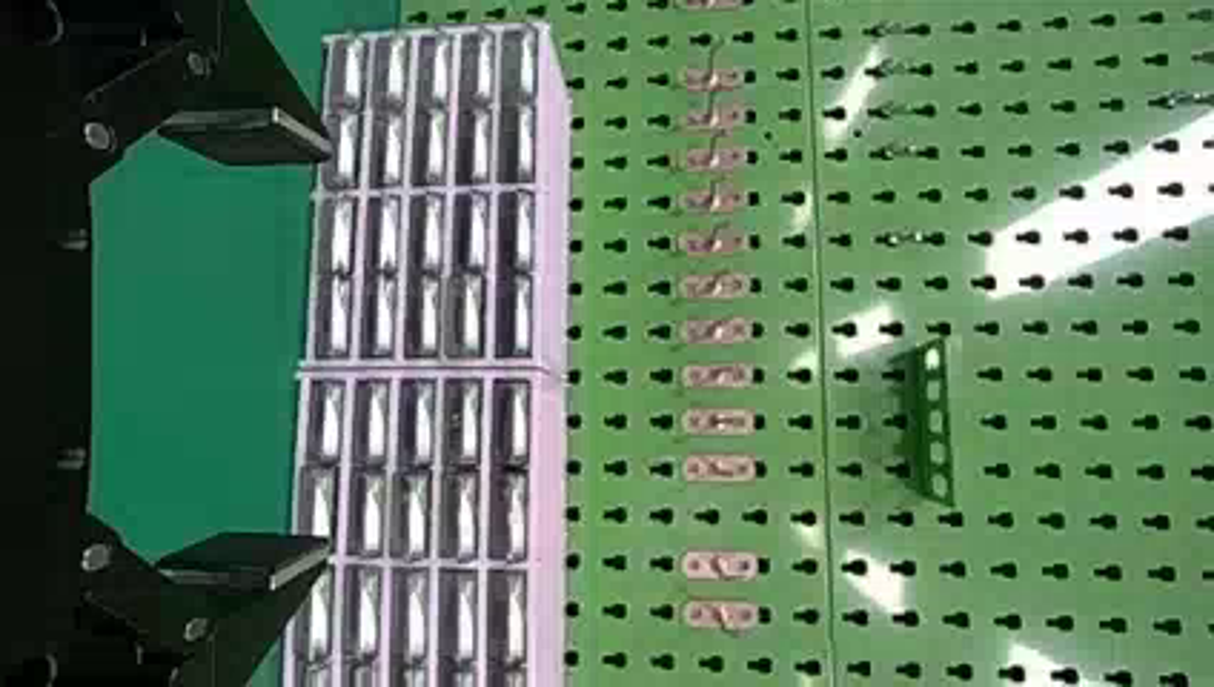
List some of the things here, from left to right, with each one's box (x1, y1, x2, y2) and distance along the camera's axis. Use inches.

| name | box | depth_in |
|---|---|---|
| green metal pegboard | [407, 0, 1214, 687] | 22.7 |
| green perforated bracket | [893, 338, 956, 507] | 24.3 |

